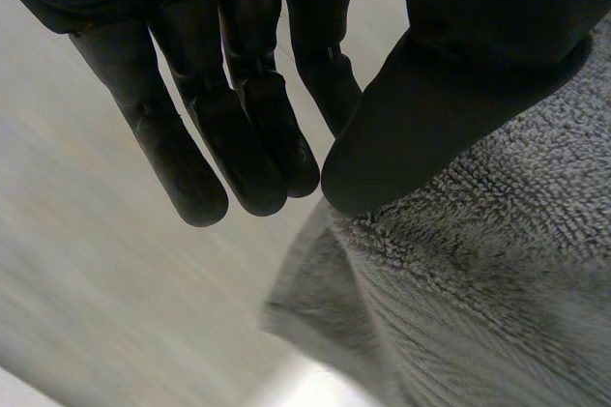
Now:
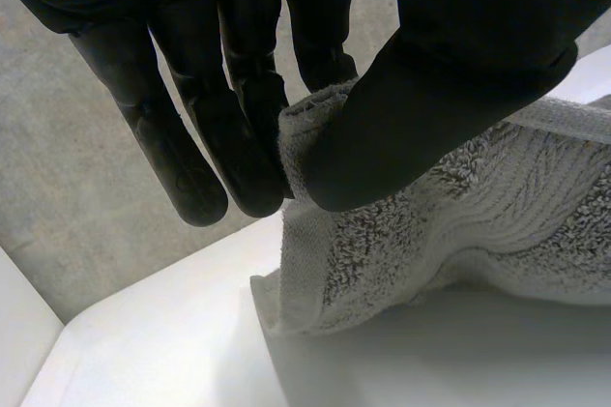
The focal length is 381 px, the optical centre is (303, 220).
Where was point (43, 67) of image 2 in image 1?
[79, 231]
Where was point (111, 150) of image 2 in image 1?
[172, 284]
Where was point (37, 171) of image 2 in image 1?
[108, 335]
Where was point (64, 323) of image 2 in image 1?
out of view
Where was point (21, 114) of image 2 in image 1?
[75, 285]
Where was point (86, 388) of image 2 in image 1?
out of view
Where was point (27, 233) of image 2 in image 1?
[120, 399]
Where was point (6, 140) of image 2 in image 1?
[69, 317]
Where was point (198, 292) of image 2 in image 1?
out of view
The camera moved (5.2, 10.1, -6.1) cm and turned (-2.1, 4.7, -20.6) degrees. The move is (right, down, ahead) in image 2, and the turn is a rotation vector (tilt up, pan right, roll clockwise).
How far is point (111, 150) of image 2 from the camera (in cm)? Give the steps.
Same point in image 1: (172, 284)
Lens distortion: small
Corrected for the turn = (172, 284) rotated by (2.1, -4.7, 20.6) degrees = (125, 215)
Shift in y = 215 - 150 = 65 px
Pixels from centre = 215 - 220 = -5 px
Depth = (focal length × move down - pixels from centre × move ahead) / shift = (381 × 10.1 - (-5) × (-6.1)) / 65 = (3848.1 - 30.5) / 65 = 3817.6 / 65 = 58.7 cm
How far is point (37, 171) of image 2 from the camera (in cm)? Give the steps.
Same point in image 1: (108, 335)
Lens distortion: small
Corrected for the turn = (108, 335) rotated by (2.1, -4.7, 20.6) degrees = (42, 241)
Shift in y = 241 - 171 = 70 px
Pixels from centre = 241 - 220 = 21 px
Depth = (focal length × move down - pixels from centre × move ahead) / shift = (381 × 10.1 - 21 × (-6.1)) / 70 = (3848.1 - (-128.1)) / 70 = 3976.2 / 70 = 56.8 cm
